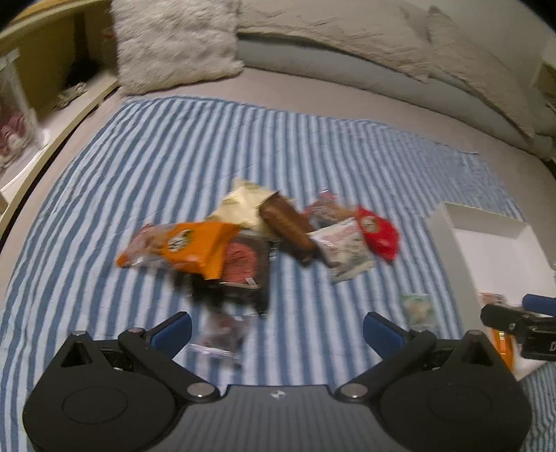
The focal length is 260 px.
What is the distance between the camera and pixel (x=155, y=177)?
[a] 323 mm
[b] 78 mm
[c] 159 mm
a
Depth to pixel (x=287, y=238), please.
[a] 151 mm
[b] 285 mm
b
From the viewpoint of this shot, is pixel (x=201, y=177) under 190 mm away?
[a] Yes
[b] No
b
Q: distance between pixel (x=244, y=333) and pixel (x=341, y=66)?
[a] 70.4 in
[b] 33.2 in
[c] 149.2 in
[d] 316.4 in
b
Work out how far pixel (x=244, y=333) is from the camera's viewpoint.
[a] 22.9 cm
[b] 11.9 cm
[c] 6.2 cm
a
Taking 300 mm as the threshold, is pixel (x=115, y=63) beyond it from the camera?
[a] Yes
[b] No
a
